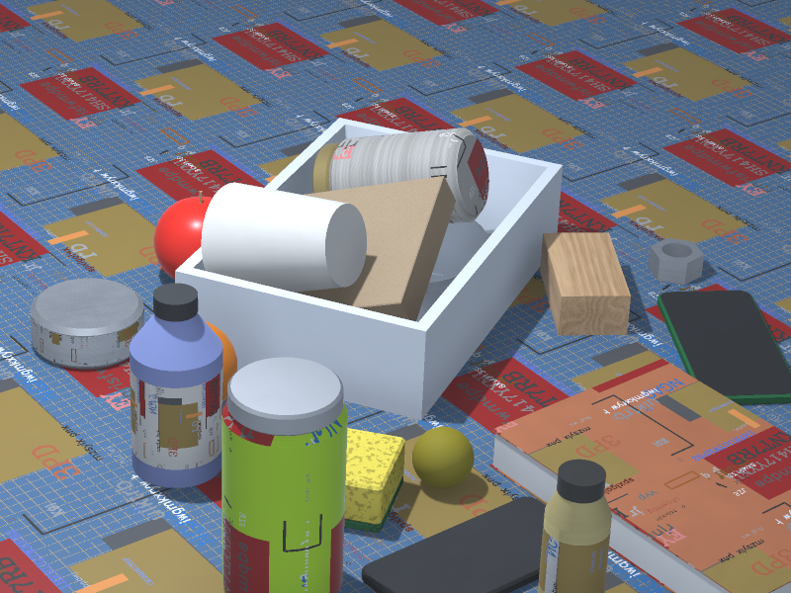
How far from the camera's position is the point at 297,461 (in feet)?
4.462

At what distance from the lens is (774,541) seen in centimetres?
146.2

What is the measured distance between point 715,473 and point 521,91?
0.699 meters

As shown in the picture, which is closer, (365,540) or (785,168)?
(365,540)

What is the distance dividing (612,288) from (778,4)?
2.394 feet

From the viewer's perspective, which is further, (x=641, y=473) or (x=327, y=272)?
(x=327, y=272)

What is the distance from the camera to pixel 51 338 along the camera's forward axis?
1.663 m

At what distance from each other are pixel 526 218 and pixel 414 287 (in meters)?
0.154

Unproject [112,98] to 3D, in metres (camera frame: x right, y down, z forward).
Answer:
(-0.265, -0.185, 2.095)

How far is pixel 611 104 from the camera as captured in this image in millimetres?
2125

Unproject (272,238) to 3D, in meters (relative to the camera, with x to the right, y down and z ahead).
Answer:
(-0.090, -0.042, 1.631)

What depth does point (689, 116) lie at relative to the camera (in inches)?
83.01

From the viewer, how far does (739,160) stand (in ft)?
6.655

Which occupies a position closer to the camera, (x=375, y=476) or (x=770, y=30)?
(x=375, y=476)

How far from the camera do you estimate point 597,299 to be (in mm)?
1730

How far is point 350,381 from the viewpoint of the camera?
5.376 feet

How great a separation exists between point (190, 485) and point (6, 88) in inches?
27.01
